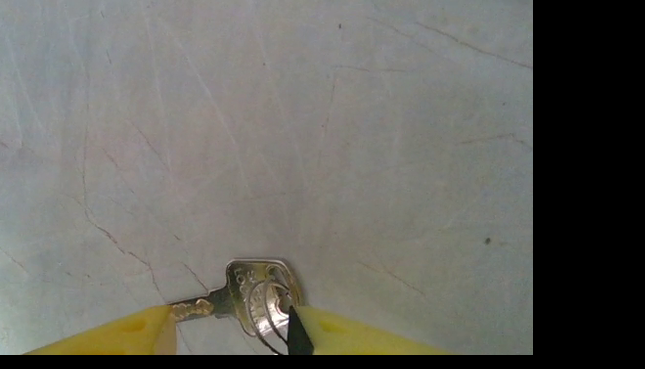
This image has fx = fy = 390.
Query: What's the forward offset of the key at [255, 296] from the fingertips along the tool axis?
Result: 0.023 metres.
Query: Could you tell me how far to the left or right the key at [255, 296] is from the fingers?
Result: Right by 0.008 metres.
